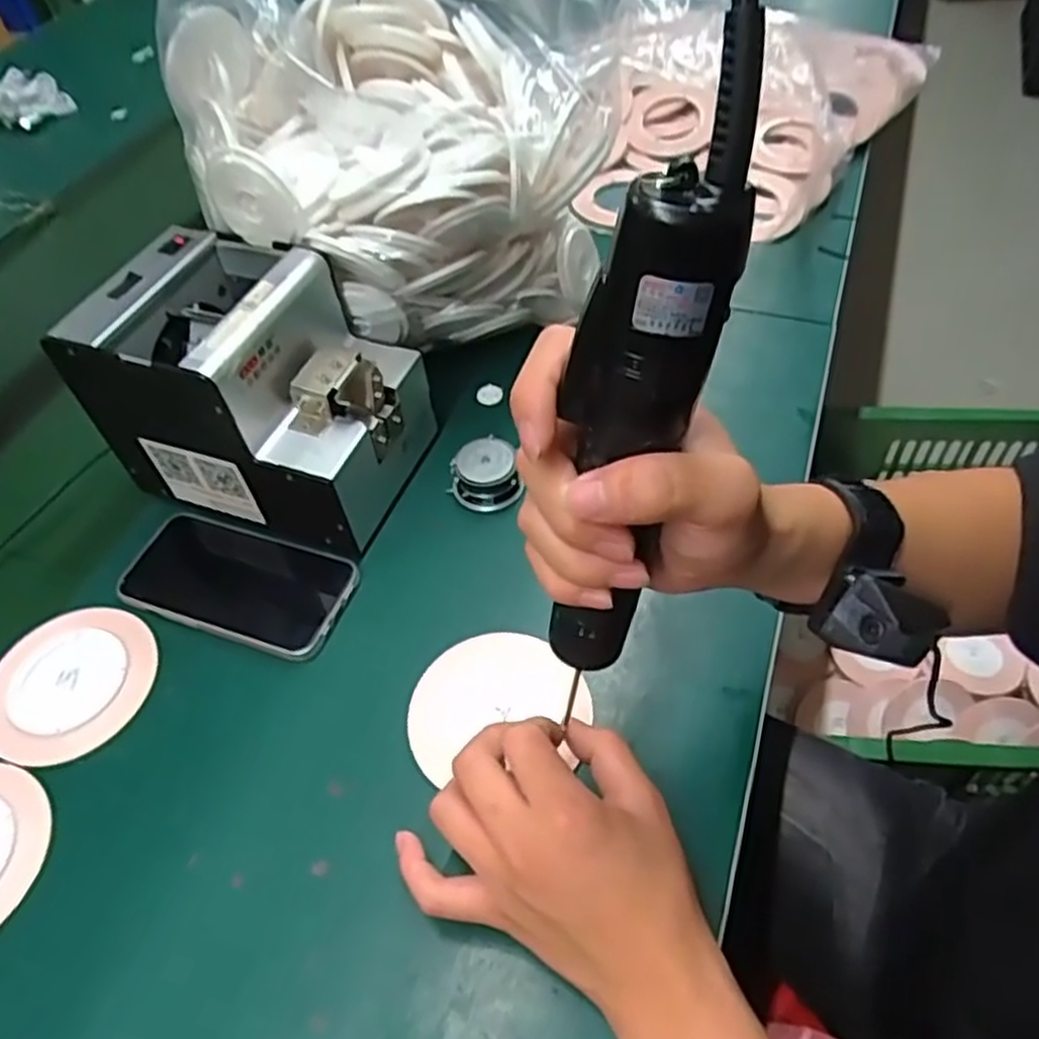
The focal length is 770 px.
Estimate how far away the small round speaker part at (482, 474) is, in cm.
53.5
